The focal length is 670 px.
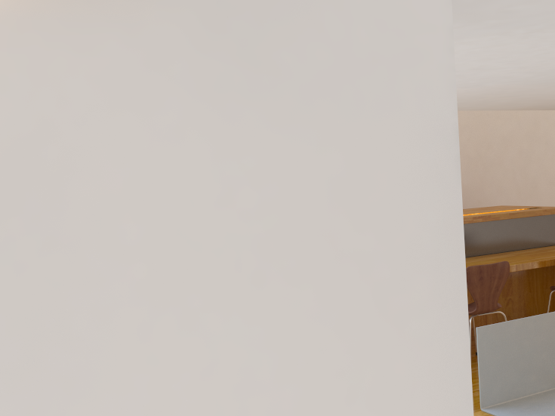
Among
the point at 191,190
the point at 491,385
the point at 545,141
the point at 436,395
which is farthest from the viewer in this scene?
the point at 545,141

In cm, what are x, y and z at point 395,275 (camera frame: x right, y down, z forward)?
(12, 7, 66)

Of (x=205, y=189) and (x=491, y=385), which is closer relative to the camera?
(x=205, y=189)

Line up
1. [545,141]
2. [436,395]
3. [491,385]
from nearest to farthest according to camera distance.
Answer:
1. [436,395]
2. [491,385]
3. [545,141]

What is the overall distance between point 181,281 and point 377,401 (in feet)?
0.78

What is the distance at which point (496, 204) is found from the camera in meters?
8.38

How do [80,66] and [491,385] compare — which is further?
[491,385]

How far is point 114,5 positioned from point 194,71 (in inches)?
3.3

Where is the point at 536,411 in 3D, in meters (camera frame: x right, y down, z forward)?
(1.02, 0.80, 2.69)

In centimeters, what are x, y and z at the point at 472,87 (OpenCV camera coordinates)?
(56, -35, 193)

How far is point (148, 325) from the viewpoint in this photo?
0.55 m

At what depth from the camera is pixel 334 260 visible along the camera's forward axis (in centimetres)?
63

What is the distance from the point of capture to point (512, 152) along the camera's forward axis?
8.09 metres

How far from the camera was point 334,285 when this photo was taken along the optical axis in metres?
0.63

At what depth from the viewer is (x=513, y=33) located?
3.78ft

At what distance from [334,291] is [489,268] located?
152 inches

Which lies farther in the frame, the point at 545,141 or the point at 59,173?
the point at 545,141

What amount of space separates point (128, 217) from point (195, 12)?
0.60 ft

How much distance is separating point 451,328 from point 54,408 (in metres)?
0.39

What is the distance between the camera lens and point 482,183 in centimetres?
856

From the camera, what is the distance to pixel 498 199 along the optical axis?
834cm

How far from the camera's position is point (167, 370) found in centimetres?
56

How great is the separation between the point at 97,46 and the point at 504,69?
1.28m
